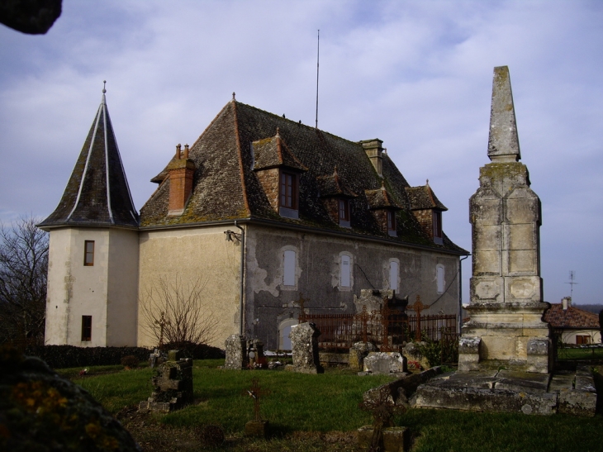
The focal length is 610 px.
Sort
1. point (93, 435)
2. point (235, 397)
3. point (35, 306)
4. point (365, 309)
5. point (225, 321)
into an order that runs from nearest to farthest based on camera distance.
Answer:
1. point (93, 435)
2. point (235, 397)
3. point (365, 309)
4. point (225, 321)
5. point (35, 306)

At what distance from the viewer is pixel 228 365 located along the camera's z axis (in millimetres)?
14828

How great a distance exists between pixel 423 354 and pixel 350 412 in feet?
21.5

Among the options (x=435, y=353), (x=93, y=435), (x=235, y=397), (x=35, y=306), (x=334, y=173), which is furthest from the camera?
(x=35, y=306)

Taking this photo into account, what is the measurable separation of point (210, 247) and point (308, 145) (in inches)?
332

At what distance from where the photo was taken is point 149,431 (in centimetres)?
800

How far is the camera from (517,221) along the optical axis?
9.62 meters

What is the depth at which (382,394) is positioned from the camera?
7.30 meters

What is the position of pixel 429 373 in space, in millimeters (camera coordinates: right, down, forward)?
(2096, 2413, 9891)

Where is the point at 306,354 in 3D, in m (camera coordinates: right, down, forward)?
(0.13, 3.02, 14.19)

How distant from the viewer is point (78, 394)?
2137 mm

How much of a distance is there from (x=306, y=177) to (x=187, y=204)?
5.38 meters

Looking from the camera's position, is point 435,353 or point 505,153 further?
point 435,353

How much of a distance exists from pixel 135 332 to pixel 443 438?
61.1ft

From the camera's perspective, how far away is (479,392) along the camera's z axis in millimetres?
7438

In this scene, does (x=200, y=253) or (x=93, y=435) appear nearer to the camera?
(x=93, y=435)

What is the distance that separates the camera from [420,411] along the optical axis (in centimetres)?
745

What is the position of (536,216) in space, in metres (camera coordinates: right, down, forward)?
(3.69, -0.14, 9.51)

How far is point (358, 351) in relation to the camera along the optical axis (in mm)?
14945

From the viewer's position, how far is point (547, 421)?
6664mm

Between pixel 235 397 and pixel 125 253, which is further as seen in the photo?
pixel 125 253

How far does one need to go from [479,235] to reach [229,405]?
15.7ft

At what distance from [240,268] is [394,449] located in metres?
14.8
